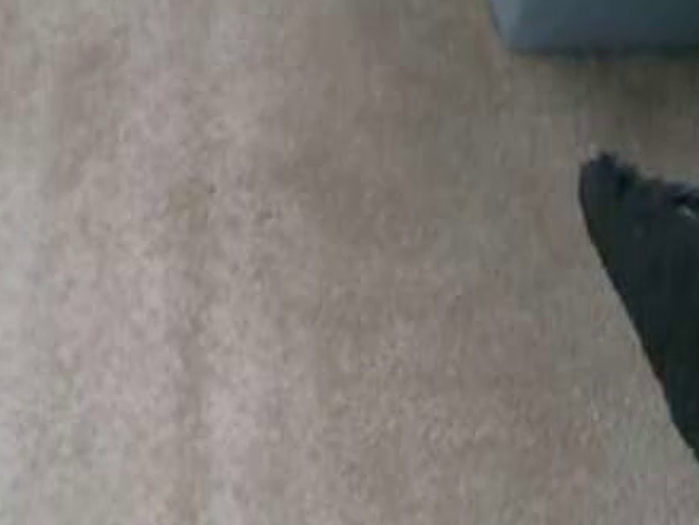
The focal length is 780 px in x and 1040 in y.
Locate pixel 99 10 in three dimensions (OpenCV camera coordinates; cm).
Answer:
(-20.3, -15.4, 60.3)

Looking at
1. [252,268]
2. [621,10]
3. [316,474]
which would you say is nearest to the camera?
[316,474]

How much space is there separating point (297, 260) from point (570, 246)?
174 millimetres

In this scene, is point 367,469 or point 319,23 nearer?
point 367,469

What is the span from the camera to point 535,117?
1.914ft

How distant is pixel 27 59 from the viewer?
0.570 m

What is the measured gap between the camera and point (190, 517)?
0.417 meters

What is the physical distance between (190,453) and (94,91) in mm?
239

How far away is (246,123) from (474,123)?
16.3cm

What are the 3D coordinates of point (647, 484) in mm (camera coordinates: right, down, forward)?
(155, 88, 457)

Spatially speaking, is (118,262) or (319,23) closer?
(118,262)

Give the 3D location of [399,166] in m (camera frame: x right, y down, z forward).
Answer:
(0.032, -0.050, 0.551)

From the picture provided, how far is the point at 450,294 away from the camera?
1.654 feet

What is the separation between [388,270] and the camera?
0.507m

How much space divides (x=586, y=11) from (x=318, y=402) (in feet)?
0.987

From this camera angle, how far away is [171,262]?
494 mm

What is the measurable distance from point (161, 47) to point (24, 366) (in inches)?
9.05

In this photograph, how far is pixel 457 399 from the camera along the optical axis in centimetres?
46.9

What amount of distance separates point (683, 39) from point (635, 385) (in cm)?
23.6

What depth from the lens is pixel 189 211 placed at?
0.514m

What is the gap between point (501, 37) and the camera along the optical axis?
623 mm

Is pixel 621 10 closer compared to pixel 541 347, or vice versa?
pixel 541 347

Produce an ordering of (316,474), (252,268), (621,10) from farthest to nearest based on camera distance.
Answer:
(621,10)
(252,268)
(316,474)
